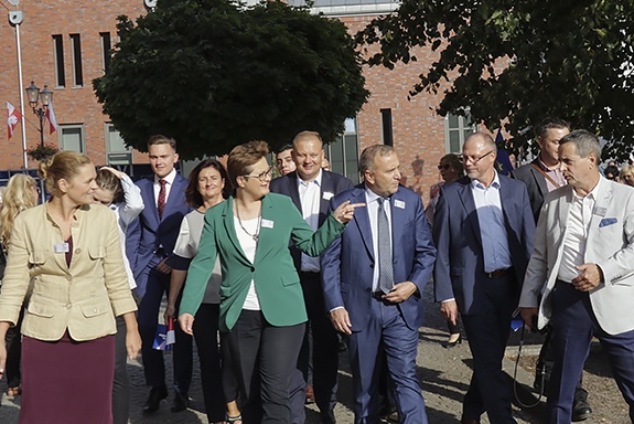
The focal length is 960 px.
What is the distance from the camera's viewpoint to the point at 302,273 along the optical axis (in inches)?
266

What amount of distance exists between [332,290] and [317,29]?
2027 centimetres

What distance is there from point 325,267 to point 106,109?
20.9m

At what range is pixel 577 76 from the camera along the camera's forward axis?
6.59m

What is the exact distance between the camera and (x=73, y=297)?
4844mm

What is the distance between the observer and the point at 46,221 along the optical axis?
489 centimetres

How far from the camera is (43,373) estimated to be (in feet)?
15.6

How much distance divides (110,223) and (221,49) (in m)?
19.7

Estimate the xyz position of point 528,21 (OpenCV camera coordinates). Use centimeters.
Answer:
(165, -149, 737)

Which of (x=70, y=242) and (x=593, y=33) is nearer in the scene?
(x=70, y=242)

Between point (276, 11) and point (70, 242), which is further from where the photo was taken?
point (276, 11)

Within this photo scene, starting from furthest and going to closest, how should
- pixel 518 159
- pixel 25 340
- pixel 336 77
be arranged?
pixel 336 77 → pixel 518 159 → pixel 25 340

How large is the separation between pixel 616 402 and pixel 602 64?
2.40 metres

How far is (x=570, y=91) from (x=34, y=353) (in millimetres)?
4524

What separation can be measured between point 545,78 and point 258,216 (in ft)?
9.88

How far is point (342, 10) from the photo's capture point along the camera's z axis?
38574 millimetres

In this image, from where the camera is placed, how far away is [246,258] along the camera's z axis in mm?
5270

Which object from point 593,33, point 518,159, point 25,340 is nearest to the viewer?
point 25,340

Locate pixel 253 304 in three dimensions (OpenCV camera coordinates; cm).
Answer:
(-35, 50, 525)

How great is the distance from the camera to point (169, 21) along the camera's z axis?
2460cm

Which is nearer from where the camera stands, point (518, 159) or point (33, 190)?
point (33, 190)

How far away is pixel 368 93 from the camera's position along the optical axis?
2696 cm

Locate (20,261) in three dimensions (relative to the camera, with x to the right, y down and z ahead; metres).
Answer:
(-1.47, 0.24, 4.86)
